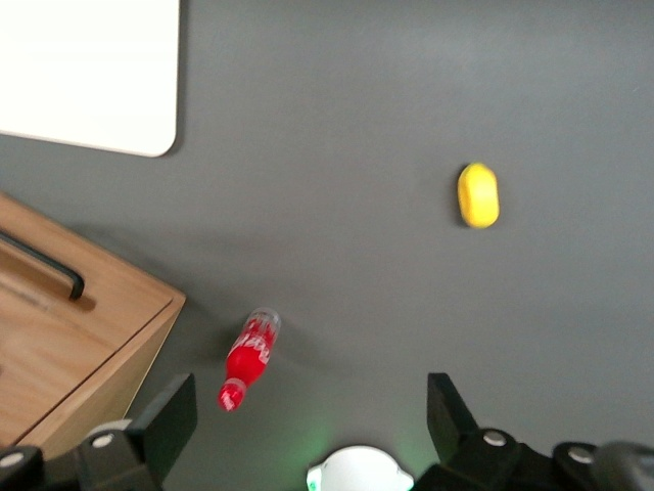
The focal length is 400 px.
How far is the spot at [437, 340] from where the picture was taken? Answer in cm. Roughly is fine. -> The camera is 61 cm from the spot at [437, 340].
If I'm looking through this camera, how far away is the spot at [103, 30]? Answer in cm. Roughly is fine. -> About 50 cm from the camera.
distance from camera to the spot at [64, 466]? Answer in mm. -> Depth: 97 mm.
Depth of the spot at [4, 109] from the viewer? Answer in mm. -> It's 535 mm away.
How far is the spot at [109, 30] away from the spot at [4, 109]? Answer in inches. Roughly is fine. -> My estimate is 8 in.
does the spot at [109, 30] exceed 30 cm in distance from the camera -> Yes
